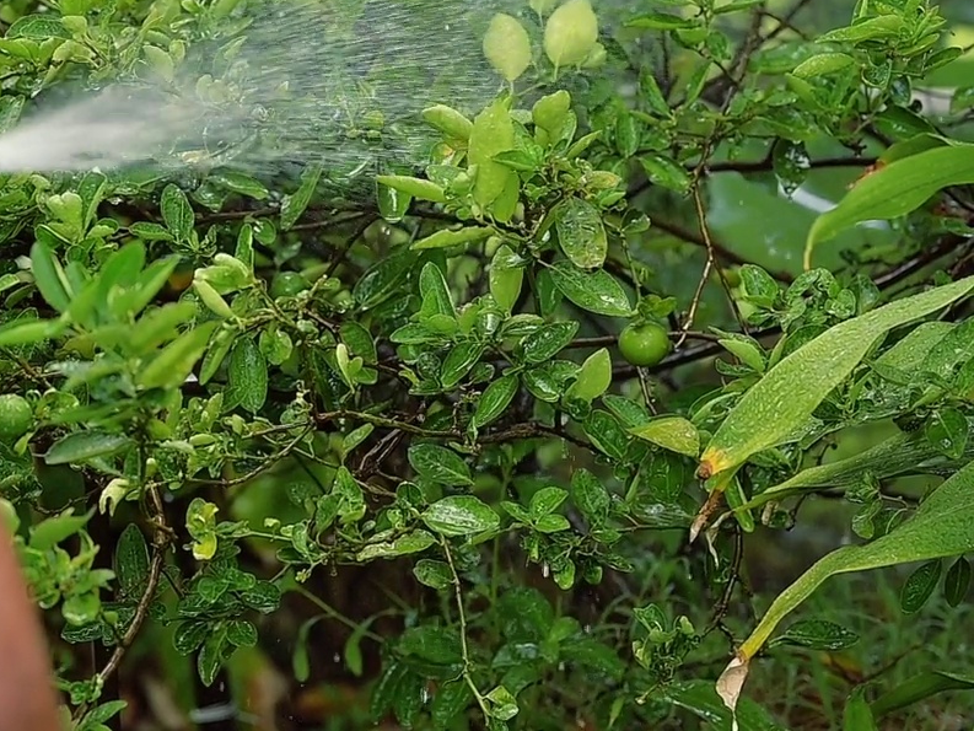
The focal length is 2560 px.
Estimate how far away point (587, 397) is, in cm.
184.0
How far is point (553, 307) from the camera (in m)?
1.881
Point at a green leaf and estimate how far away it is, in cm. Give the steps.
Position in the image: (855, 468)
Edge pixels: (733, 508), (936, 446)
Apparent size = √((936 - 733)² + (508 - 446)²) = 212 px
Actual size ≈ 15.1 cm
Depth = focal length · actual size / apparent size = 2560 · 15.1 / 212 = 182.3 cm
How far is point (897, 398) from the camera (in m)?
1.776
